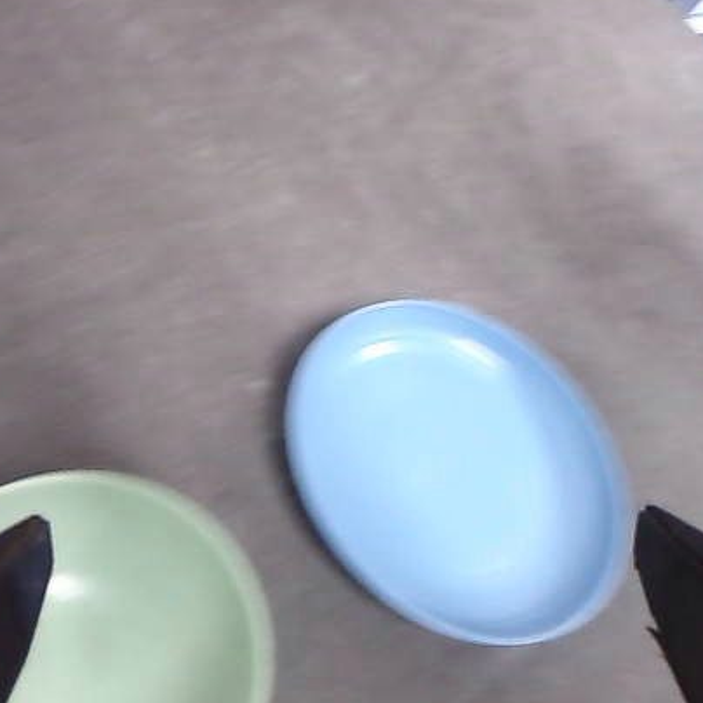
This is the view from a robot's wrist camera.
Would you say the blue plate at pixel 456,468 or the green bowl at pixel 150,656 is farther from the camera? As for the blue plate at pixel 456,468 and the green bowl at pixel 150,656, the farther away is the blue plate.
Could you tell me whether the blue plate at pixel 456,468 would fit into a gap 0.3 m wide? yes
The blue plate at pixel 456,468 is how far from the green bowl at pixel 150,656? The vector from the green bowl at pixel 150,656 to the blue plate at pixel 456,468 has a length of 19.2 cm.
